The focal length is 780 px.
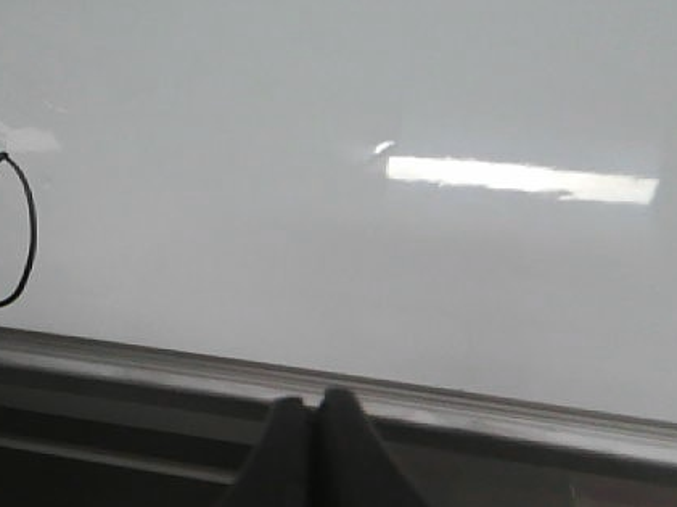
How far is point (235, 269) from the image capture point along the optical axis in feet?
1.22

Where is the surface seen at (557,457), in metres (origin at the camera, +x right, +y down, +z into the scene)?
(0.097, 0.090, 0.355)

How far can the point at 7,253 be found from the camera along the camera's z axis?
0.40 meters

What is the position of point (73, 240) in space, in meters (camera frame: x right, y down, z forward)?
(-0.131, -0.006, 0.387)

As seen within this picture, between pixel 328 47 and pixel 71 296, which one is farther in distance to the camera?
pixel 71 296

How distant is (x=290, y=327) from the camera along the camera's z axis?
37.0cm

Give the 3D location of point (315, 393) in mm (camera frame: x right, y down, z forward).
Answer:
(-11, 65, 368)

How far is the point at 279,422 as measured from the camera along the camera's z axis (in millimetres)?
103

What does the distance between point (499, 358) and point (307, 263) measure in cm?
9.6

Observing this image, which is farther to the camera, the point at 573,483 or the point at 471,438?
the point at 573,483

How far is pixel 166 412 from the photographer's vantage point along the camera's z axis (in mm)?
434

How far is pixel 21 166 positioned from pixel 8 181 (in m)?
0.01

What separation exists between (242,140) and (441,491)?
22.3cm

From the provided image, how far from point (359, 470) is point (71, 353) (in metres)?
0.33

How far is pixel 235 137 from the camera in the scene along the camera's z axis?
0.37 metres

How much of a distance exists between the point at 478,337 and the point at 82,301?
193 millimetres

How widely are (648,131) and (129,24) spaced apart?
0.24 m

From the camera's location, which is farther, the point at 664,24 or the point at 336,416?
the point at 664,24

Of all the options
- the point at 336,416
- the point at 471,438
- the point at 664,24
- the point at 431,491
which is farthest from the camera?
the point at 431,491

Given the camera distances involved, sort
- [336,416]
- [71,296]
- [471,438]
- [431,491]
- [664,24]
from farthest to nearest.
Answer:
[431,491] > [71,296] > [471,438] > [664,24] > [336,416]

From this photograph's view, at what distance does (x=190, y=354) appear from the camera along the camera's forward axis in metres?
0.38

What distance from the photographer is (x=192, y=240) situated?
37.5 cm

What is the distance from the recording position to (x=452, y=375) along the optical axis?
0.36 meters
